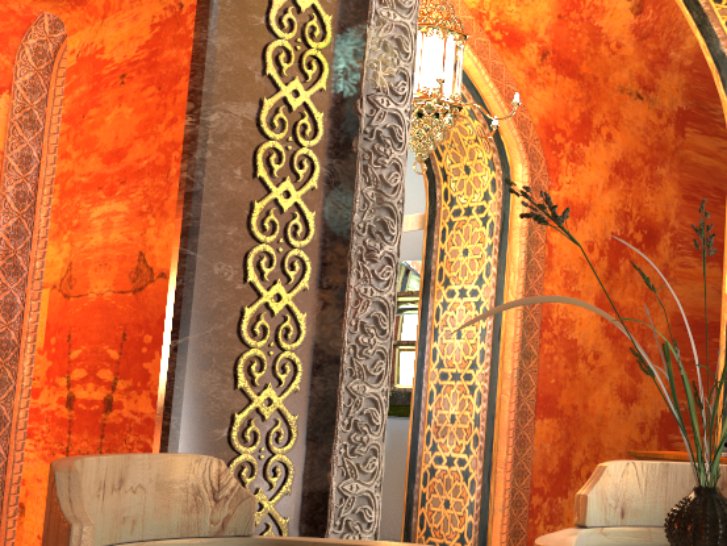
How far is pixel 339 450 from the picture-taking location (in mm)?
3789

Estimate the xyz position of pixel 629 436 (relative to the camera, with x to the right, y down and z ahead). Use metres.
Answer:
(2.33, 1.42, 9.51)

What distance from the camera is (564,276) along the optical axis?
912 centimetres

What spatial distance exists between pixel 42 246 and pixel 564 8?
4689mm

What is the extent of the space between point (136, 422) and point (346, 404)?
0.67m

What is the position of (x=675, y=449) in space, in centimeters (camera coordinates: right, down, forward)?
(285, 160, 986)

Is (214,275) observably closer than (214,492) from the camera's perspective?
No

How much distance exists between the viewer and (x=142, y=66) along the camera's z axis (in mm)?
4010

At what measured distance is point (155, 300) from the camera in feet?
12.1

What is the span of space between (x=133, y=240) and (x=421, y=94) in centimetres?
339

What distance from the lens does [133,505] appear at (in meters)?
2.19

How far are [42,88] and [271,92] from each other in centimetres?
327

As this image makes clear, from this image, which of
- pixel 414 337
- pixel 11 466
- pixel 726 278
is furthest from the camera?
pixel 414 337

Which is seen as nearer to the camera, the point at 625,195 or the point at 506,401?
the point at 506,401

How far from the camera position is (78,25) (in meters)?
4.50

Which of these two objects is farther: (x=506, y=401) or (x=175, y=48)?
(x=506, y=401)

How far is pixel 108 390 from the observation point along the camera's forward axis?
3.89 meters

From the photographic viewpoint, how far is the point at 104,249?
13.3 ft

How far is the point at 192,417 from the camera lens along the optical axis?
3.60 meters

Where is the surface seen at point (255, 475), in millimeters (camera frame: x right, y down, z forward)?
(-327, 656, 3701)

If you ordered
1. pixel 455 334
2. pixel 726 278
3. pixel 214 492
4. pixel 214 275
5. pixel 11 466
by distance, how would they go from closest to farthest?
pixel 214 492
pixel 214 275
pixel 11 466
pixel 726 278
pixel 455 334

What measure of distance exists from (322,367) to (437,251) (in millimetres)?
5746

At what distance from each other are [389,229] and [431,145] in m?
3.22
